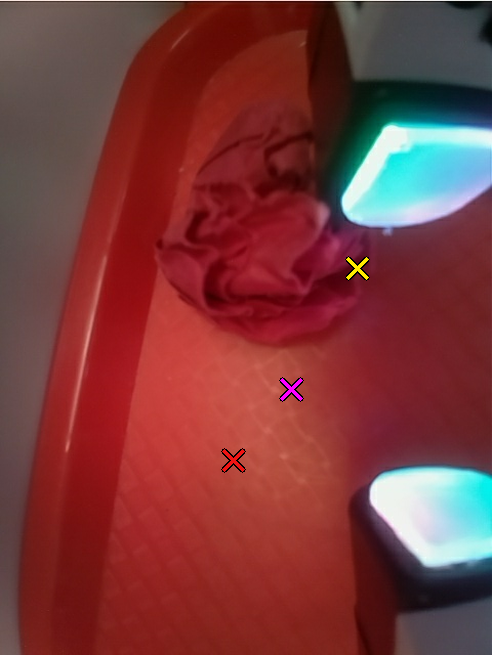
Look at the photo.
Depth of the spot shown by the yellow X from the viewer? 7.9 cm
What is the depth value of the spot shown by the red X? 9.5 cm
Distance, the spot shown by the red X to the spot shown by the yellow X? 6.1 cm
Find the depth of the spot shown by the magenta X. 9.5 cm
